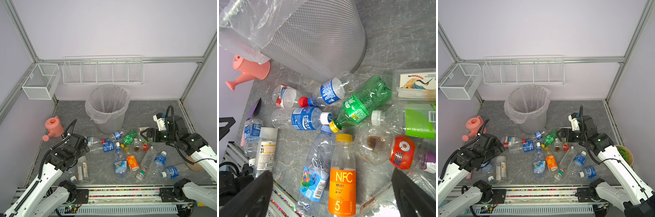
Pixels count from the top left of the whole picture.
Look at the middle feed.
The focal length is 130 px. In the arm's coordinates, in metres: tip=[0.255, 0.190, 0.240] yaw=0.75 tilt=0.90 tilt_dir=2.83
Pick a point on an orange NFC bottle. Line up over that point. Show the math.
Orange NFC bottle: pixel (342, 178)
Going straight down, the gripper lands at: (380, 158)
Gap right in the image ~ -0.079 m
Gap up in the image ~ -0.040 m
Image right, in the arm's axes = (cos(yaw), sin(yaw)) = (cos(0.75), sin(0.75)) = (0.732, 0.682)
Image up, in the arm's axes = (-sin(yaw), cos(yaw)) = (-0.682, 0.732)
Move = gap right * image right + gap up * image up = -0.079 * (0.732, 0.682) + (-0.040) * (-0.682, 0.732) = (-0.031, -0.083) m
Target = tip + move = (0.255, 0.190) + (-0.031, -0.083) = (0.224, 0.107) m
Length of the move = sqrt((-0.031)**2 + (-0.083)**2) = 0.089 m
Lined up before the move (within 0.02 m)? 0.089 >= 0.02, so no
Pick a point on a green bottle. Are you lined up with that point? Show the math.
Green bottle: pixel (361, 104)
Going straight down, the gripper lands at: (380, 158)
Gap right in the image ~ -0.028 m
Gap up in the image ~ 0.100 m
Image right, in the arm's axes = (cos(yaw), sin(yaw)) = (cos(0.75), sin(0.75)) = (0.732, 0.682)
Image up, in the arm's axes = (-sin(yaw), cos(yaw)) = (-0.682, 0.732)
Move = gap right * image right + gap up * image up = -0.028 * (0.732, 0.682) + 0.100 * (-0.682, 0.732) = (-0.089, 0.054) m
Target = tip + move = (0.255, 0.190) + (-0.089, 0.054) = (0.166, 0.244) m
Length of the move = sqrt((-0.089)**2 + 0.054**2) = 0.104 m
Lined up (within 0.02 m)? 0.104 >= 0.02, so no
